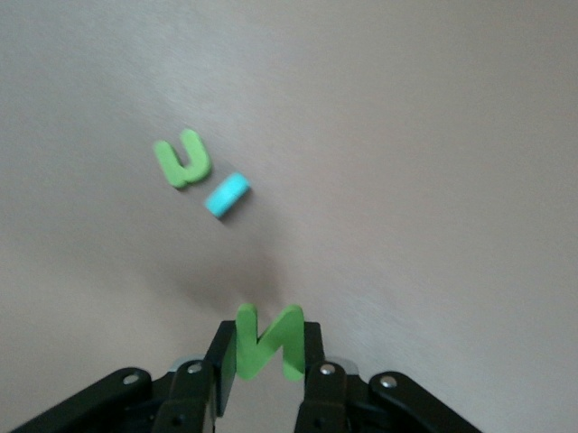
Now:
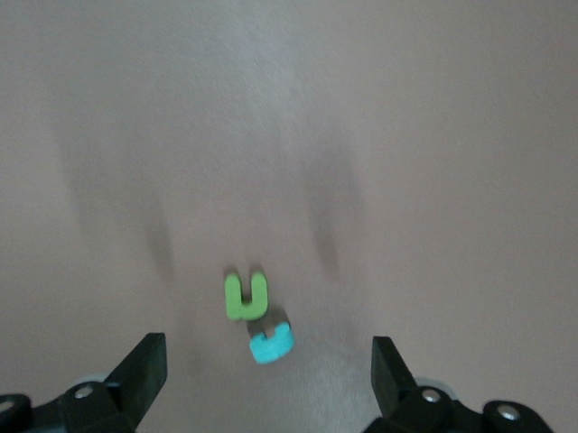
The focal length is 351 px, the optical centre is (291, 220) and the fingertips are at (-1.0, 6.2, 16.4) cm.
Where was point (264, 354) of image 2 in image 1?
[218, 199]
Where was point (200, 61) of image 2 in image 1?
out of view
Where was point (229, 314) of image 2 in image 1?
[171, 180]
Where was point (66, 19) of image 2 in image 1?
out of view
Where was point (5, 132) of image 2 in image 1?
out of view
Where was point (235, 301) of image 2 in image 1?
[172, 166]
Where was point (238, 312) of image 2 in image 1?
[180, 176]
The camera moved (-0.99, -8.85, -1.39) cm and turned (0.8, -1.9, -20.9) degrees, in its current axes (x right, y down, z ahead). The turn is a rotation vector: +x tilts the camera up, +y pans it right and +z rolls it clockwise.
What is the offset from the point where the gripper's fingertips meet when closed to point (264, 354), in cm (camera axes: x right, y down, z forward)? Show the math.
In image 1: (218, 199)
Lens distortion: small
With the camera's turn undone = (218, 199) rotated by (-0.8, 1.9, 20.9) degrees = (241, 182)
Disparity in y = 182 - 354 = -172 px
Pixels from centre = 182 - 220 = -38 px
Depth = (focal length × move down - pixels from centre × move ahead) / disparity = (351 × (-8.85) - (-38) × (-1.39)) / (-172) = (-3106.35 - 52.82) / (-172) = -3159.17 / (-172) = 18.4 cm
Right of the camera = (x - centre x) × depth / focal length = (264 - 291) × 18.4 / 351 = -1.4 cm
Down from the camera = (y - centre y) × depth / focal length = (354 - 220) × 18.4 / 351 = 7.0 cm
From the fingertips = (right, down, depth) - fingertips = (-1.4, 7.0, 18.4) - (-1.0, 6.2, 16.4) = (-0.4, 0.8, 2.0) cm
Between the fingers? no
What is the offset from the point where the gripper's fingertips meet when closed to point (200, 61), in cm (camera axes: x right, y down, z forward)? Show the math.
In image 1: out of view, so can't triangulate
Depth by eye ≈ 19.0 cm
Right of the camera = (x - centre x) × depth / focal length = (200 - 291) × 19.0 / 351 = -4.9 cm
Down from the camera = (y - centre y) × depth / focal length = (61 - 220) × 19.0 / 351 = -8.6 cm
From the fingertips = (right, down, depth) - fingertips = (-4.9, -8.6, 19.0) - (-1.0, 6.2, 16.4) = (-3.9, -14.8, 2.6) cm
Between the fingers? no
